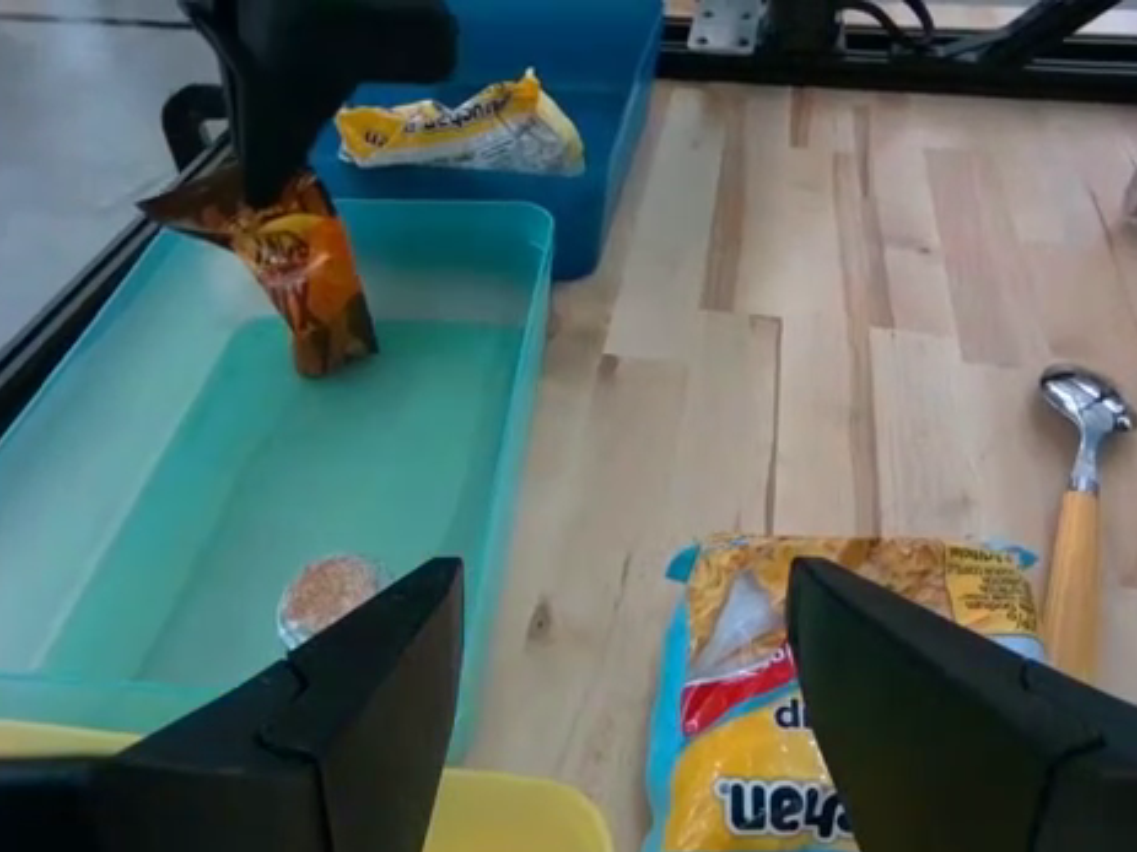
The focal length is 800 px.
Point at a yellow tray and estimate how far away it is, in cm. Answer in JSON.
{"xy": [516, 833], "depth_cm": 22.2}
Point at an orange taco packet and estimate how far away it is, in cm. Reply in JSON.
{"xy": [283, 236], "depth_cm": 35.1}
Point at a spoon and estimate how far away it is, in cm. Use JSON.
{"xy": [1079, 391], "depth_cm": 35.7}
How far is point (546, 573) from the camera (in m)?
0.316
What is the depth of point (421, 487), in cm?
34.8
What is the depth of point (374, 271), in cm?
40.8
